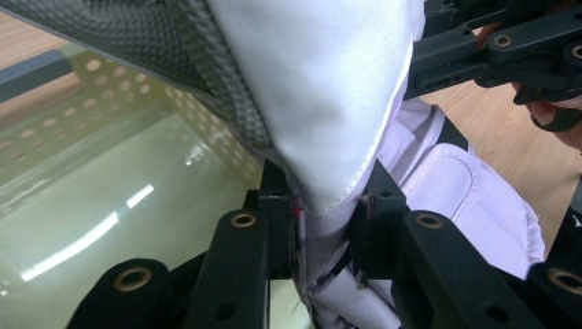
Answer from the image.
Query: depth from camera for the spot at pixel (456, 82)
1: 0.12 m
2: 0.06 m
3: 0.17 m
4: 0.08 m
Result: 1
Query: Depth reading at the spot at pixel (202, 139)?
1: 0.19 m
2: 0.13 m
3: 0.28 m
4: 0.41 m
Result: 3
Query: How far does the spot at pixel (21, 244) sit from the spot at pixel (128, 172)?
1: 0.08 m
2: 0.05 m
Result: 1
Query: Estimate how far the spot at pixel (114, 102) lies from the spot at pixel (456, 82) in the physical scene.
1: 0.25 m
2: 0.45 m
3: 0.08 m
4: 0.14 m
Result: 1
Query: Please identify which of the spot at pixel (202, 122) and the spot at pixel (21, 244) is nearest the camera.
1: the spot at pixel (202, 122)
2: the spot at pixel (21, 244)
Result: 2
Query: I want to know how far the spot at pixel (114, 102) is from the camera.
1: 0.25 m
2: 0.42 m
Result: 1
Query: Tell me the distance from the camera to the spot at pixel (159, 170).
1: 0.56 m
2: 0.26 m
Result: 2
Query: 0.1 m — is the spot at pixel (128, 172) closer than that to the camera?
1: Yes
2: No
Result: 2
